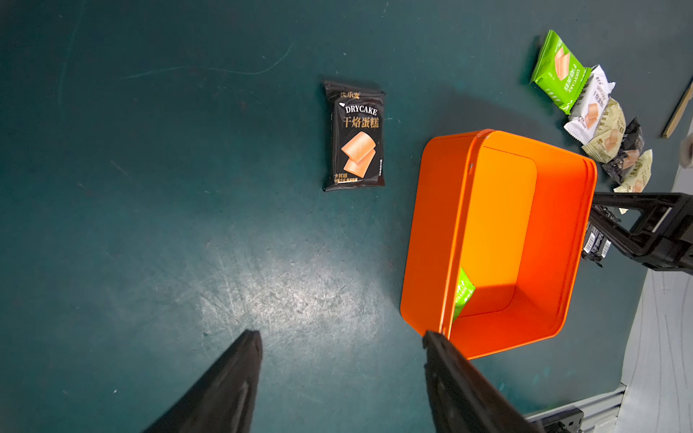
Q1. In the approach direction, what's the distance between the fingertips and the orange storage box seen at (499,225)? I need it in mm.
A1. Approx. 183 mm.

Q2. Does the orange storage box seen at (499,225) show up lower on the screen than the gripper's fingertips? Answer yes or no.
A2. No.

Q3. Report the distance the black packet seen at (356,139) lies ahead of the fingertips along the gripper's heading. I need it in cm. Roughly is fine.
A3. Approx. 12 cm.

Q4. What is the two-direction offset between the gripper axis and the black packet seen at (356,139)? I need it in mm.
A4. The in-plane displacement from the gripper axis to the black packet seen at (356,139) amounts to 9 mm to the right and 51 mm up.

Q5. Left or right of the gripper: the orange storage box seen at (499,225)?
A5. Going by the photo, right.

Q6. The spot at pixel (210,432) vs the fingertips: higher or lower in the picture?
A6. In the picture, the spot at pixel (210,432) appears lower than the fingertips.

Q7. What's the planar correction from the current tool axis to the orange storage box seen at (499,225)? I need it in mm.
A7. Move the gripper 181 mm to the right and 53 mm down.

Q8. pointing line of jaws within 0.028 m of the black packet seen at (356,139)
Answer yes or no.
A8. No

